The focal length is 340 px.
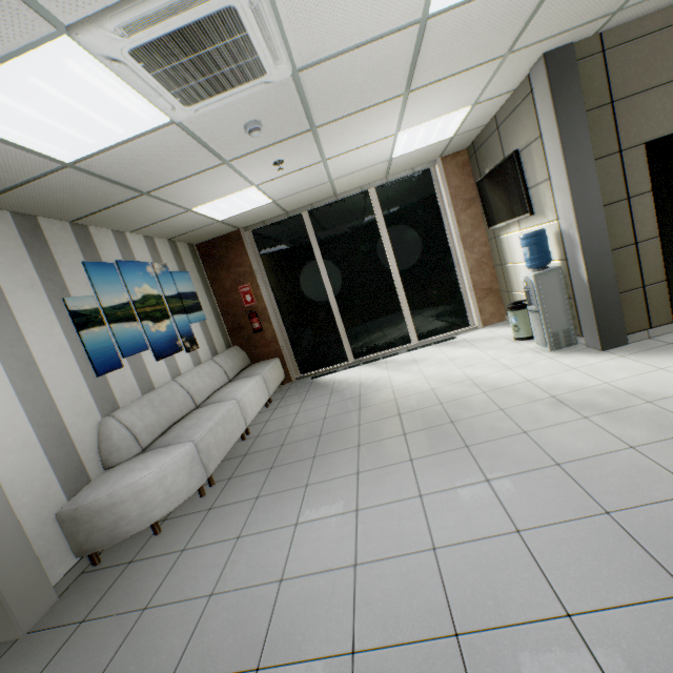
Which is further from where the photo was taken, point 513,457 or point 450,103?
point 450,103

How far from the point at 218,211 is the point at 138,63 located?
337 cm

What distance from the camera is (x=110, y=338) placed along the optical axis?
397cm

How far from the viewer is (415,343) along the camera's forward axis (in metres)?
6.88

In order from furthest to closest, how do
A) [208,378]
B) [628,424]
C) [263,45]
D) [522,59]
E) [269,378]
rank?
[269,378] → [208,378] → [522,59] → [628,424] → [263,45]

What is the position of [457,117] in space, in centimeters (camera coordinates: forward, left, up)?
(448, -162, 292)

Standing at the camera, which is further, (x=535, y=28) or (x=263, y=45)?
(x=535, y=28)

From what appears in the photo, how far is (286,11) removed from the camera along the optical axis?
6.47ft

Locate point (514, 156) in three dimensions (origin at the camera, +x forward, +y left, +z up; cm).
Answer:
(435, -230, 233)

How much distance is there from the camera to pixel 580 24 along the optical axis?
3184mm

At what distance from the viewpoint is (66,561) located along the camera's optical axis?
2842 millimetres

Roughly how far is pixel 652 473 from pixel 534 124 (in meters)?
3.89

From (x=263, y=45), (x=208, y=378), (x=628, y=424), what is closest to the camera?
(x=263, y=45)

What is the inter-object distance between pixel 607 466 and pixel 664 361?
1.88 m

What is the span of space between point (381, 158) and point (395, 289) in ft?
8.29

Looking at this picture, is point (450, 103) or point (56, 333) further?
point (450, 103)

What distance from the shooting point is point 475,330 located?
21.6 feet

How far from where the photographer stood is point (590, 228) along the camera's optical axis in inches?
147

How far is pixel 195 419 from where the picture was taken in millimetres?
4145

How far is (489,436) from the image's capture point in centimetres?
300

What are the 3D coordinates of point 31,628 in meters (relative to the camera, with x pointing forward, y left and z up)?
(2.46, 2.23, -2.13)

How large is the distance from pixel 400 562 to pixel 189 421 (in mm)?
3038

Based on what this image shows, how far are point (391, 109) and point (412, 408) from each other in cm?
337
